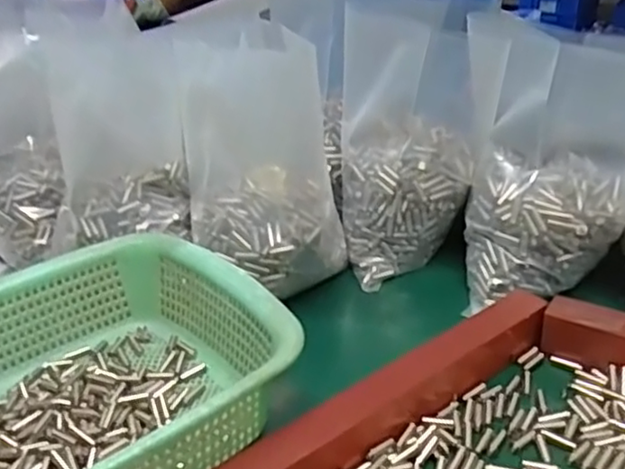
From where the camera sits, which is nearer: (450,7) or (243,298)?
(243,298)

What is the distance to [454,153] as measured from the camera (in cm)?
56.2

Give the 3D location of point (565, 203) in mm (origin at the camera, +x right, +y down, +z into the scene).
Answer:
(187, -23, 492)

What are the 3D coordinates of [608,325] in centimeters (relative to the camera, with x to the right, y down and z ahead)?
(19.6, 6.0, 44.1)

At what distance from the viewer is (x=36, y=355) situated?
0.480m

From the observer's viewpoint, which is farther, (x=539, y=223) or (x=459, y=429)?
(x=539, y=223)

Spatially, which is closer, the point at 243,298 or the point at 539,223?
the point at 243,298

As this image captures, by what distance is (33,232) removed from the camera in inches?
23.51

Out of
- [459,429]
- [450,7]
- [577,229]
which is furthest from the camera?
[450,7]

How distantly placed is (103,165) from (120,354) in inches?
6.24

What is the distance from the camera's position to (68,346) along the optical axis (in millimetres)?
490

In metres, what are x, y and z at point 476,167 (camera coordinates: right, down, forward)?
(0.133, -0.055, 0.538)

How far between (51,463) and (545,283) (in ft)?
1.218

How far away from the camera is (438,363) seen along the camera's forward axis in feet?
1.413

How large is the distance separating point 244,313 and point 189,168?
160mm

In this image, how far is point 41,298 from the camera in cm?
47.5

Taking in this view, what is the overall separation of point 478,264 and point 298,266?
0.146 metres

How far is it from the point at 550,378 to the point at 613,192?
0.151m

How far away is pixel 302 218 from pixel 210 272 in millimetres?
92

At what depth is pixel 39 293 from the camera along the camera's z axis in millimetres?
473

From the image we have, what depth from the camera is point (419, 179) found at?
0.539 m

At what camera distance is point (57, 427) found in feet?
1.339

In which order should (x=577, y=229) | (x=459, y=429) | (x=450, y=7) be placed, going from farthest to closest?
(x=450, y=7) > (x=577, y=229) > (x=459, y=429)
